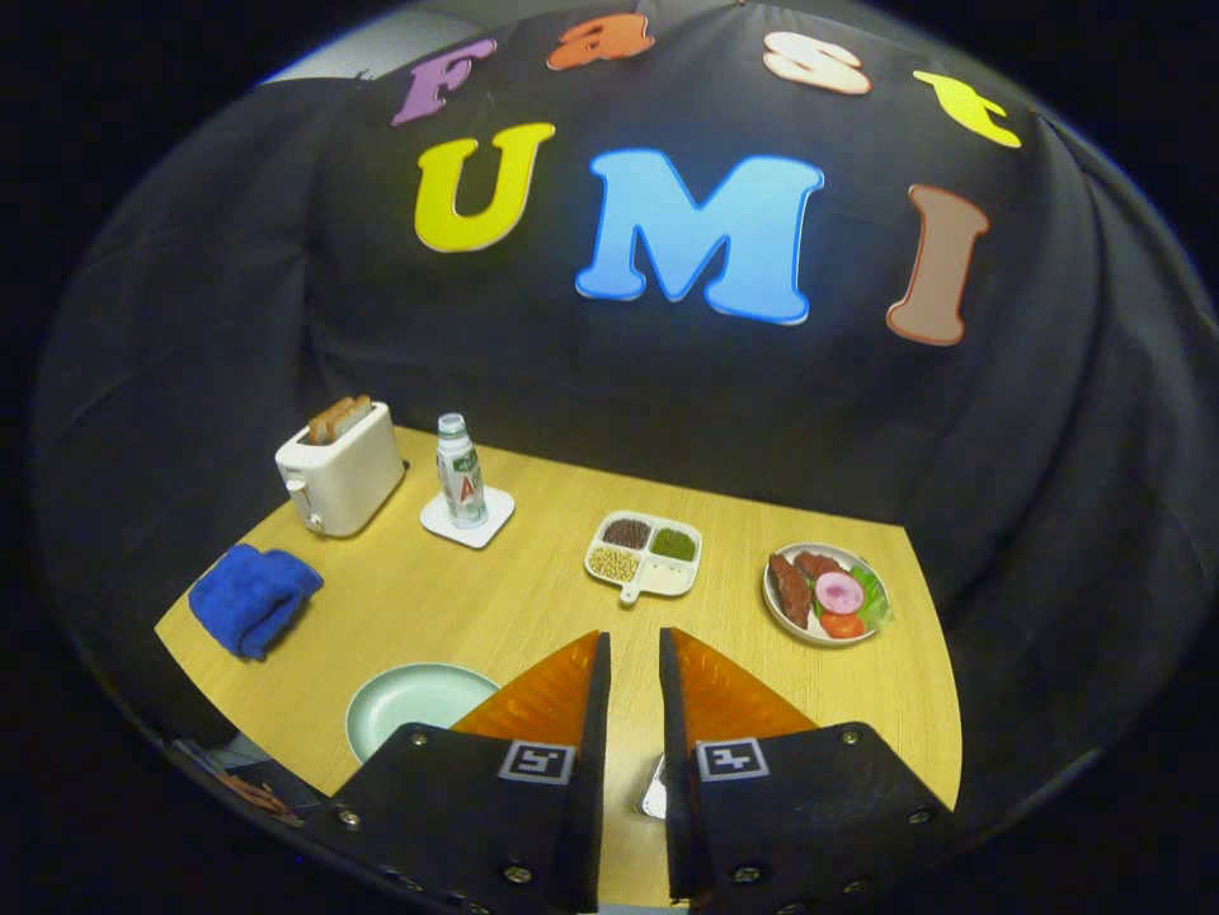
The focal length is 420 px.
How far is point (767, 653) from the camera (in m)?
0.44
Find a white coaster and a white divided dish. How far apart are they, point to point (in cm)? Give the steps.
White coaster: pixel (434, 516), depth ~ 58.6 cm
White divided dish: pixel (666, 576), depth ~ 53.8 cm
Difference in the image plane ~ 36.1 cm
Depth difference = 58.6 - 53.8 = 4.8 cm
Distance = sqrt(difference in the image plane**2 + depth difference**2) = sqrt(36.1**2 + 4.8**2) = 36.4 cm
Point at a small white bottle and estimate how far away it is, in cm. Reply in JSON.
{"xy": [457, 455], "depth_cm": 50.7}
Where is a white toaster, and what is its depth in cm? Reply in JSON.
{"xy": [339, 474], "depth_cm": 48.0}
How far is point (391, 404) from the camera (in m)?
0.78
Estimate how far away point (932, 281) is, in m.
0.38
